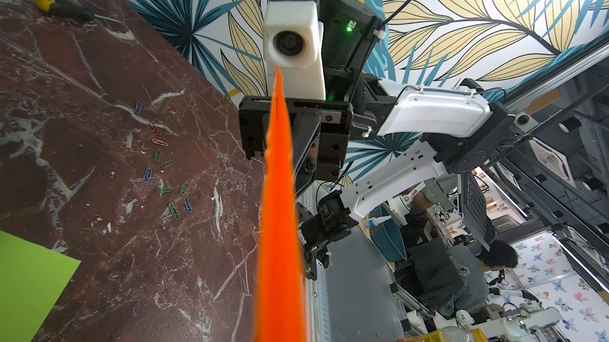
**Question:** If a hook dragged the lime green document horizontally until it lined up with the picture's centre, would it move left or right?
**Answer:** right

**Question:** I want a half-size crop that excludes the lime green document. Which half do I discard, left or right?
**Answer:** left

